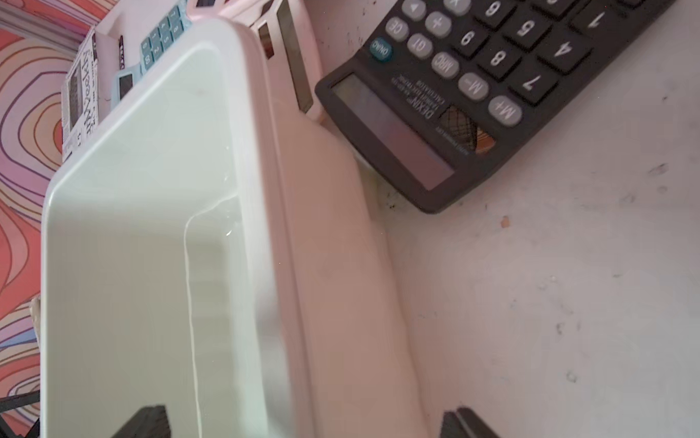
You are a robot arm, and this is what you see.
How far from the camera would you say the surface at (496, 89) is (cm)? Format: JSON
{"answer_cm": 19}
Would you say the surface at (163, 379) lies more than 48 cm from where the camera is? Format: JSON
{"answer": false}
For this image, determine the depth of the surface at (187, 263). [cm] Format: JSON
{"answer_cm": 29}
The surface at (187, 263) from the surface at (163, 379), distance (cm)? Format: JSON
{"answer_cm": 9}
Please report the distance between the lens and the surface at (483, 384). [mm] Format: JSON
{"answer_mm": 202}
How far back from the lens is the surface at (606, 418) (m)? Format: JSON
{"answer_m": 0.17}
